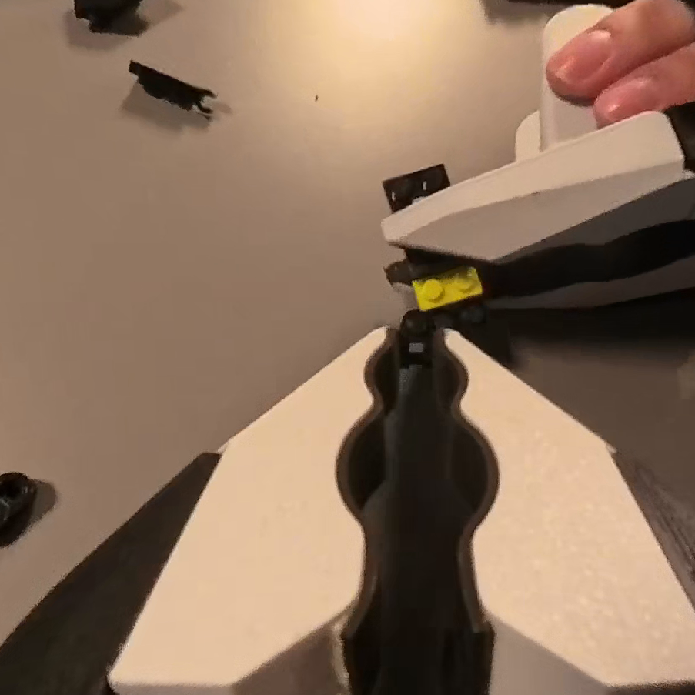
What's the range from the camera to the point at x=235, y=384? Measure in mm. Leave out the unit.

158

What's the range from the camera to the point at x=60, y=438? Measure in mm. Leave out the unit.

146

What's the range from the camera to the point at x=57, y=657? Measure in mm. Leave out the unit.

68

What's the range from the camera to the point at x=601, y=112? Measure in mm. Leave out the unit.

136

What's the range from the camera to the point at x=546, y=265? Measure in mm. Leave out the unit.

161

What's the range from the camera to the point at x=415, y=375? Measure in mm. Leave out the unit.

167

